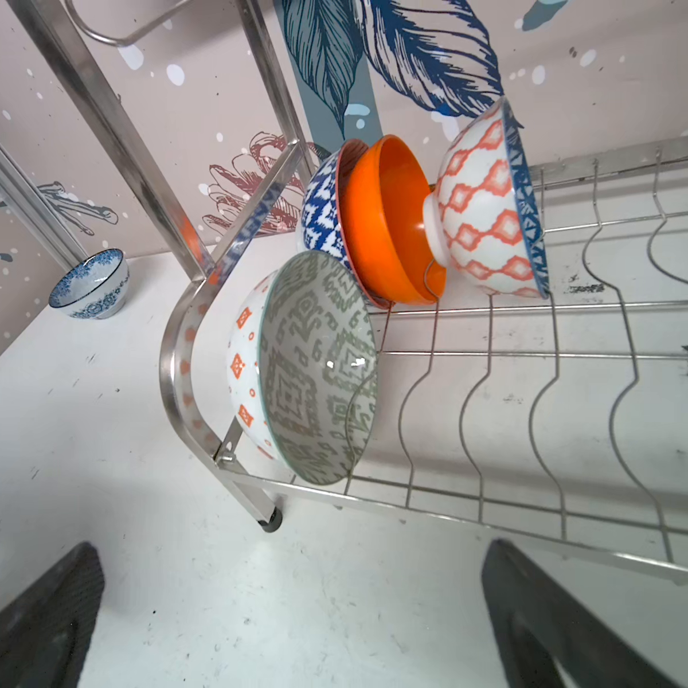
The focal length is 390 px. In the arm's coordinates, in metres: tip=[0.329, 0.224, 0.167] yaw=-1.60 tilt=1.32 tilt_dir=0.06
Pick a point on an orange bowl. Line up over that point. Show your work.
Orange bowl: at (389, 251)
Where the gripper would land: (393, 680)
Gap right in the picture ≈ 0.050 m
Gap up in the picture ≈ 0.170 m
Picture right, in the arm's axes = (cos(yaw), sin(yaw)) = (cos(-1.60), sin(-1.60)) = (-0.029, -1.000)
Picture up, in the arm's axes = (-sin(yaw), cos(yaw)) = (1.000, -0.029)
Move = gap right * picture right + gap up * picture up = 0.050 * (-0.029, -1.000) + 0.170 * (1.000, -0.029) = (0.169, -0.055) m
Target = tip + move = (0.329, 0.224) + (0.169, -0.055) = (0.498, 0.169) m
Distance to move = sqrt(0.169^2 + (-0.055)^2) = 0.178 m
Lined up before moving (within 0.02 m)? 0.178 >= 0.02, so no
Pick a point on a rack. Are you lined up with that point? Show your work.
Rack: at (633, 440)
Where the gripper would land: (393, 680)
Gap right in the picture ≈ 0.158 m
Gap up in the picture ≈ 0.092 m
Picture right, in the arm's axes = (cos(yaw), sin(yaw)) = (cos(-1.60), sin(-1.60)) = (-0.029, -1.000)
Picture up, in the arm's axes = (-sin(yaw), cos(yaw)) = (1.000, -0.029)
Move = gap right * picture right + gap up * picture up = 0.158 * (-0.029, -1.000) + 0.092 * (1.000, -0.029) = (0.087, -0.161) m
Target = tip + move = (0.329, 0.224) + (0.087, -0.161) = (0.416, 0.063) m
Distance to move = sqrt(0.087^2 + (-0.161)^2) = 0.183 m
Lined up (within 0.02 m)? 0.183 >= 0.02, so no
